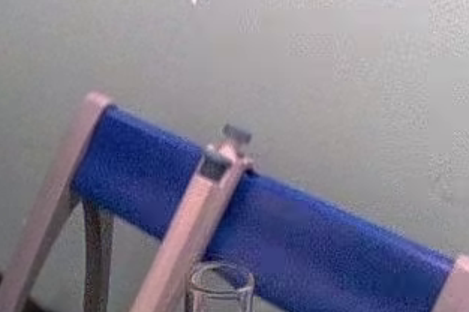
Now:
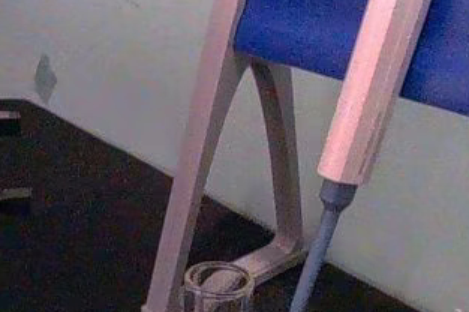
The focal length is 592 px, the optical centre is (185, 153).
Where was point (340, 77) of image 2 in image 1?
[157, 238]
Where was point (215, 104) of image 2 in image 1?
[47, 234]
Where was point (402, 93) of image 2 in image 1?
[201, 261]
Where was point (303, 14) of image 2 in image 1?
[133, 177]
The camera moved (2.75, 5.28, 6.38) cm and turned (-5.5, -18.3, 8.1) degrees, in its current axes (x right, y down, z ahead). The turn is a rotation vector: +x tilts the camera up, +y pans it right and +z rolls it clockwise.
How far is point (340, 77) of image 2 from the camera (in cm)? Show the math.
Same point in image 1: (157, 238)
Lens distortion: small
With the camera's turn undone = (157, 238) rotated by (5.5, 18.3, -8.1) degrees = (358, 172)
Shift in y = 172 - 77 = 95 px
Pixels from centre = 172 - 153 = 19 px
Depth = (focal length · move down - pixels from centre · move ahead) / shift = (592 · 5.28 - 19 · 6.38) / 95 = (3125.76 - 121.22) / 95 = 3004.54 / 95 = 31.6 cm
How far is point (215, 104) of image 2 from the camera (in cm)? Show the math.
Same point in image 1: (47, 234)
Lens distortion: small
With the camera's turn undone = (47, 234) rotated by (5.5, 18.3, -8.1) degrees = (247, 180)
Shift in y = 180 - 104 = 76 px
Pixels from centre = 180 - 153 = 27 px
Depth = (focal length · move down - pixels from centre · move ahead) / shift = (592 · 5.28 - 27 · 6.38) / 76 = (3125.76 - 172.26) / 76 = 2953.5 / 76 = 38.9 cm
